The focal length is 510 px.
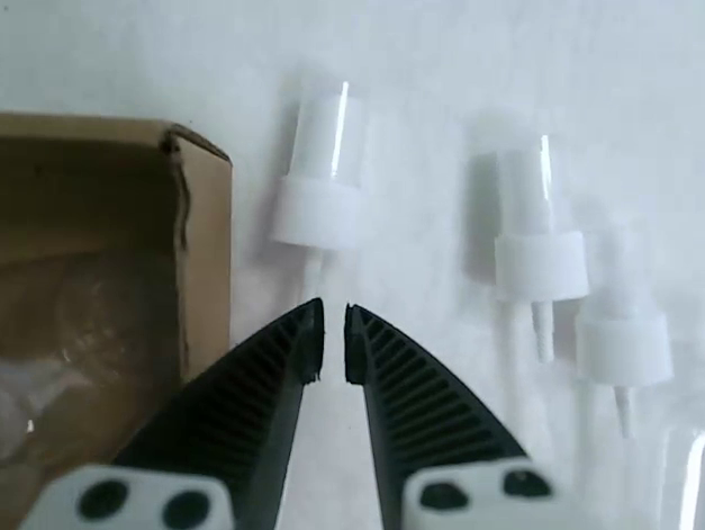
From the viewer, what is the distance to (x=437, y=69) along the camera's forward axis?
139 millimetres

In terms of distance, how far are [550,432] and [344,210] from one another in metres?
0.09

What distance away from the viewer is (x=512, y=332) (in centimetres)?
14.8

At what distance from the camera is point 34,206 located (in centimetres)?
14.2

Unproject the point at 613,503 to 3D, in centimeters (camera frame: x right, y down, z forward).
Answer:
(7.8, 7.2, 15.1)

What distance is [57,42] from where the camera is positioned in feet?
0.46

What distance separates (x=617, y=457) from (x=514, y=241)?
0.243 feet

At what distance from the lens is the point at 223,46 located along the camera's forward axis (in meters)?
0.14

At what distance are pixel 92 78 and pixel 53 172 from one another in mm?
28

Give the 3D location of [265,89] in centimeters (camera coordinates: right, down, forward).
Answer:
(-2.4, -4.8, 14.0)

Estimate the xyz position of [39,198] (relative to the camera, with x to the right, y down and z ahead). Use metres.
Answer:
(-0.086, -0.018, 0.142)

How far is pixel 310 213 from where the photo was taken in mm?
140

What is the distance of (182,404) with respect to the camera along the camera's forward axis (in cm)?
9.7

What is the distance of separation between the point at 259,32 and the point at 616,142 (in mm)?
103

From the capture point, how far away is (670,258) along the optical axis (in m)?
0.14

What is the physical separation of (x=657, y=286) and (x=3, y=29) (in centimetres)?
19.6

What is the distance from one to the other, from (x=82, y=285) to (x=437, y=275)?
10.0cm

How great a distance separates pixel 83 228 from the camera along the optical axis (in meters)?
0.14
